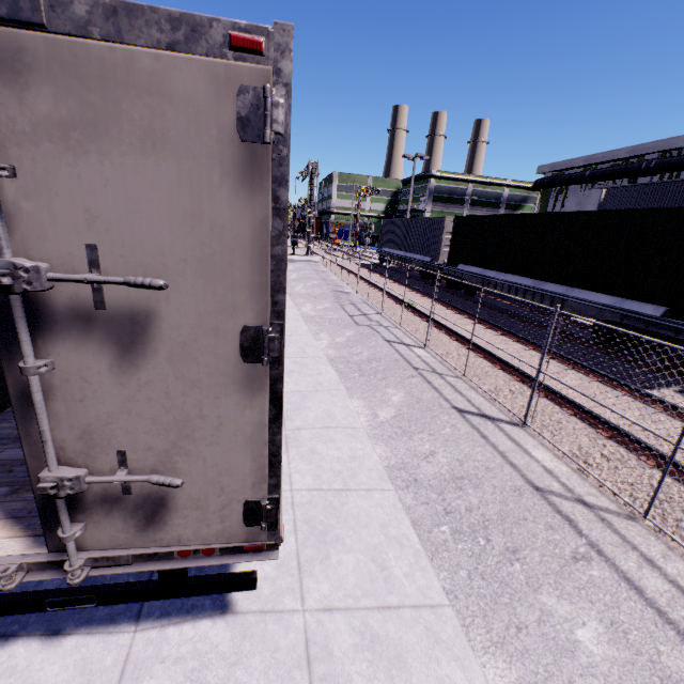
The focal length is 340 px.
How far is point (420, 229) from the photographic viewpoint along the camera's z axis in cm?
2281

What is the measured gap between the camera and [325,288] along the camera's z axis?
1917 centimetres

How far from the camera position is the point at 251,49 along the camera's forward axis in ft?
4.55

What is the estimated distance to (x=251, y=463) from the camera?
2.02m

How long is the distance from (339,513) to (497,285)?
13.7 metres

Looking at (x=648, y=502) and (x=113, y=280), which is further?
(x=648, y=502)

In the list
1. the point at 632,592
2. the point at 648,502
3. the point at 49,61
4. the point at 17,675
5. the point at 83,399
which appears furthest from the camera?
the point at 648,502

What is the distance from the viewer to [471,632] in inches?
124

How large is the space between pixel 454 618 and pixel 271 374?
265cm

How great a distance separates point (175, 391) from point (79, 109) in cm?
129

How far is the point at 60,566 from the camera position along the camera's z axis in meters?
2.08

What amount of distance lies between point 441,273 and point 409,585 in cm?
1922

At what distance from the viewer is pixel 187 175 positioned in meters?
1.51

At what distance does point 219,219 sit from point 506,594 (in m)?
4.28

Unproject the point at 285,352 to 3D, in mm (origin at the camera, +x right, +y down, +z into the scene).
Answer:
(-1373, 248, 8367)

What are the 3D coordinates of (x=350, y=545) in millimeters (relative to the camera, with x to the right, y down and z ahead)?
(79, 2012, 3379)

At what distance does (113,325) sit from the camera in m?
1.67

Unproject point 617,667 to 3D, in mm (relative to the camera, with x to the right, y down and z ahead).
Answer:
(2181, 2580, 2711)

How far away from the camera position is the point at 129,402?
1.81 metres

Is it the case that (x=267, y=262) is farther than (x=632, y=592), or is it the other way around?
(x=632, y=592)

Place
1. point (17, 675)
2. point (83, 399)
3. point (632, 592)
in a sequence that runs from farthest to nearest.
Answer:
point (632, 592) → point (17, 675) → point (83, 399)

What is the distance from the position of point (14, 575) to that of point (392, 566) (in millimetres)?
2770

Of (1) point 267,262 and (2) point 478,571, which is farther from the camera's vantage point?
(2) point 478,571
